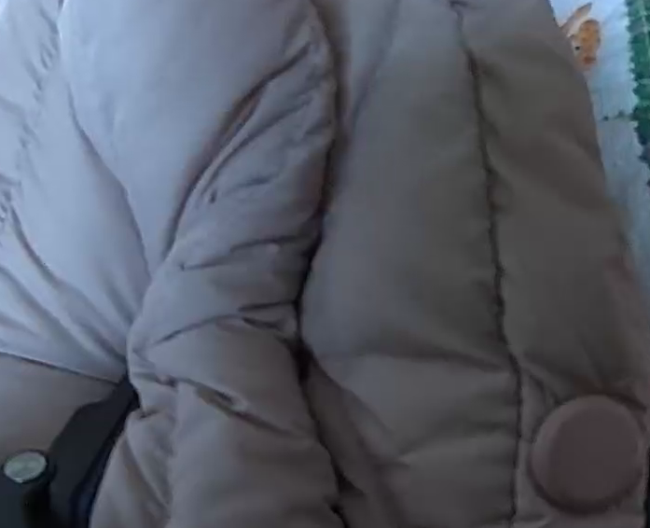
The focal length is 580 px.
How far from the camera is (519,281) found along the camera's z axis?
0.079 metres

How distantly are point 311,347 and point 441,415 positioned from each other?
22 millimetres

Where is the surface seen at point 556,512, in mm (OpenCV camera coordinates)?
(30, 34, 67)

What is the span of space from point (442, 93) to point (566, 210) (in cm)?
2.7

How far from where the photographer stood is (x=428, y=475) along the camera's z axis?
2.94 inches

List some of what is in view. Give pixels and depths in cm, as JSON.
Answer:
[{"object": "round snap button", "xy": [584, 451], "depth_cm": 6.8}, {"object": "jacket", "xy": [288, 173], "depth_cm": 8.7}]

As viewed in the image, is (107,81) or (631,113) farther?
(631,113)

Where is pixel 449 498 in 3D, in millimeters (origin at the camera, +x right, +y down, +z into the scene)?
(17, 33, 73)

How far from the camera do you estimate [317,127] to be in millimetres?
88

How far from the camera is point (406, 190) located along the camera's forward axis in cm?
8.5

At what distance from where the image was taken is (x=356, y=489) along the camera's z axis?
0.077 m

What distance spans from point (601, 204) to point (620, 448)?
3.7cm

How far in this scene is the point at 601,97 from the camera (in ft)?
0.450

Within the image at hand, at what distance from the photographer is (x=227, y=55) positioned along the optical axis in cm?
8.8

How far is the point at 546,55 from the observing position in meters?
0.087

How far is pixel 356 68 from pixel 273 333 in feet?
0.149
